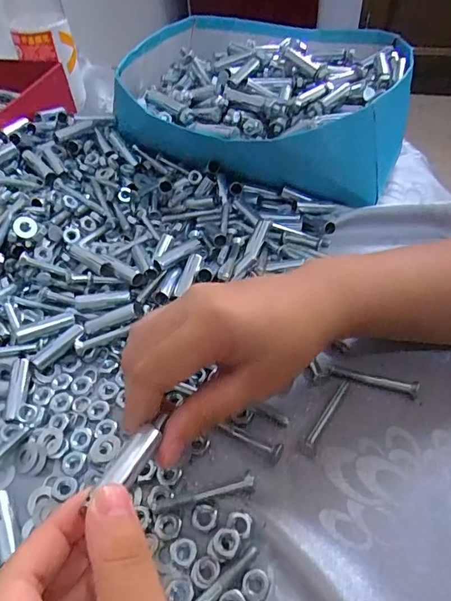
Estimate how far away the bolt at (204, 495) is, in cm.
23.3
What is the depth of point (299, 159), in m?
0.420
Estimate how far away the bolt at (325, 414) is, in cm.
26.8
